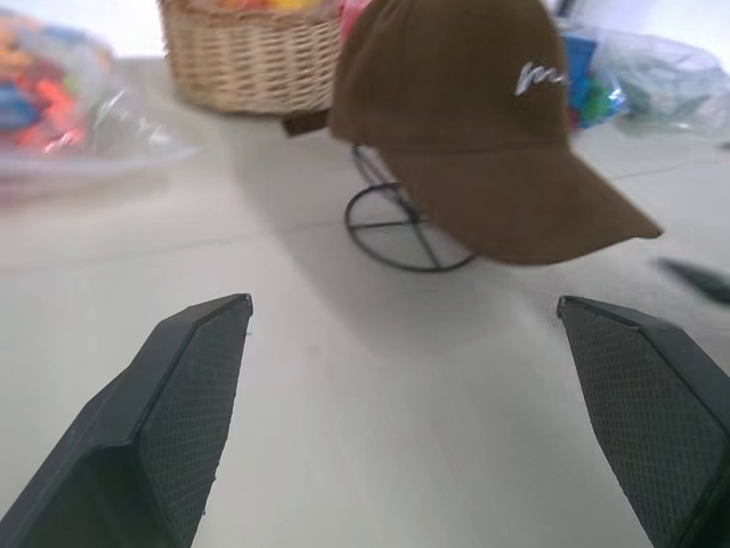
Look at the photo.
Prompt: Given pixel (x=35, y=148) and pixel (x=272, y=24), return the one closer to the camera.
A. pixel (x=35, y=148) B. pixel (x=272, y=24)
Response: A

Prompt: Distance, pixel (x=630, y=481) to pixel (x=199, y=357)?
A. 33 cm B. 16 cm C. 7 cm
Response: C

Prompt: What's the distance to pixel (x=436, y=37) from the camera position?
A. 51 cm B. 28 cm
Response: B

Prompt: Tell me how far into the scene pixel (x=443, y=55) sits, measured from the camera.
A. 17 cm B. 28 cm C. 10 cm
Response: B

Prompt: How far is it from pixel (x=436, y=37) over to pixel (x=607, y=187)?
A. 14 cm B. 10 cm C. 7 cm
Response: A

Prompt: Can you tell how far pixel (x=199, y=357) is from the camera?
A. 7 cm B. 16 cm
Response: A

Prompt: Judging from the image, how far is pixel (x=443, y=55) from pixel (x=35, y=148)?
A. 30 cm B. 8 cm C. 16 cm
Response: A

